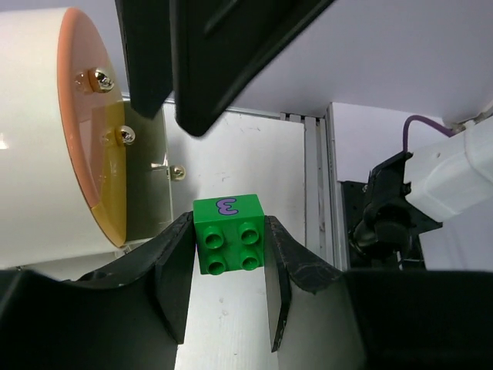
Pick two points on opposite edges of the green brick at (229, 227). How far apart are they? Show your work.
Physical size ~ 3.5 cm
Endpoints: (226, 196), (234, 270)
Size in the image = sqrt((234 - 226)**2 + (270 - 196)**2) = 74 px
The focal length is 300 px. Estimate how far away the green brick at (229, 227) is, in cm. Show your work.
Distance from the camera = focal length * physical size / size in the image = 300 * 3.5 / 74 = 14.2 cm
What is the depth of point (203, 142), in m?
0.51
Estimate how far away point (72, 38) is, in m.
0.24
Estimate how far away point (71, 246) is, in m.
0.27
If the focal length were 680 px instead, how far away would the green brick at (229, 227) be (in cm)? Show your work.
Distance from the camera = focal length * physical size / size in the image = 680 * 3.5 / 74 = 32.2 cm
